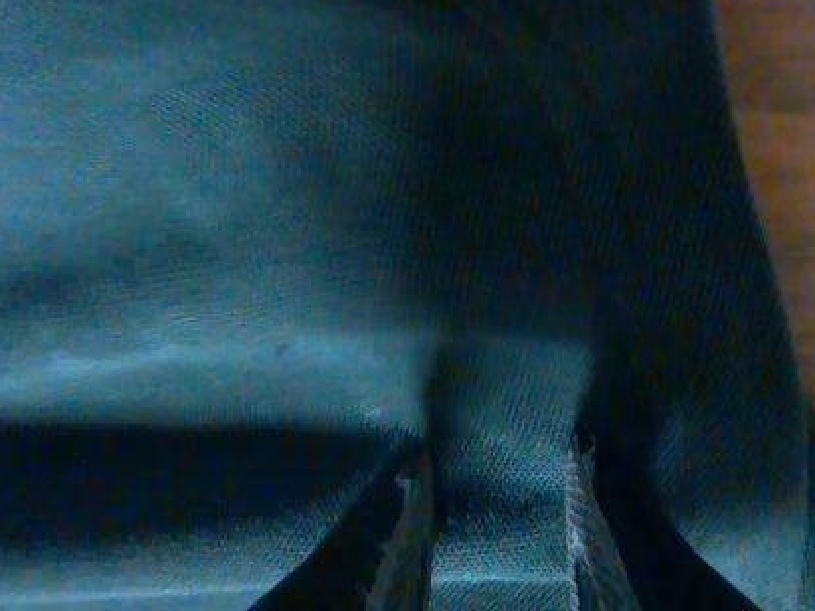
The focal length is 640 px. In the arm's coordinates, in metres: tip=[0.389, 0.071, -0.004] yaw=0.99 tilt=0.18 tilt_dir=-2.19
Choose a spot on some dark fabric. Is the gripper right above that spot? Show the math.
Dark fabric: pixel (305, 147)
Spot straight below the gripper: (497, 470)
Error right in the picture ≈ -0.025 m
Error up in the picture ≈ 0.049 m
Picture right, in the arm's axes = (cos(yaw), sin(yaw)) = (cos(0.99), sin(0.99)) = (0.549, 0.836)
Picture up, in the arm's axes = (-sin(yaw), cos(yaw)) = (-0.836, 0.549)
Move = error right * picture right + error up * picture up = -0.025 * (0.549, 0.836) + 0.049 * (-0.836, 0.549) = (-0.055, 0.006) m
New position = tip + move = (0.389, 0.071) + (-0.055, 0.006) = (0.334, 0.077) m
Length of the move = sqrt((-0.055)^2 + 0.006^2) = 0.055 m
Lined up (within 0.02 m)? 0.055 >= 0.02, so no
